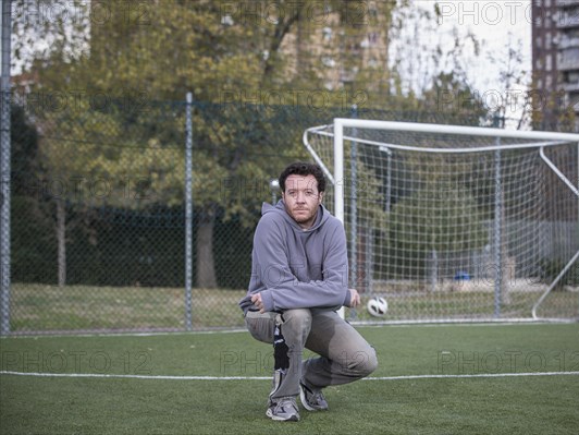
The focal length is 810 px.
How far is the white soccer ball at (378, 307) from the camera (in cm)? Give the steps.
Edge pixels: (366, 306), (388, 306)
Actual size ≈ 23.0 cm
Size in the image = 388 - 366 = 22 px
Depth = focal length * actual size / size in the image = 810 * 23.0 / 22 = 846.8 cm
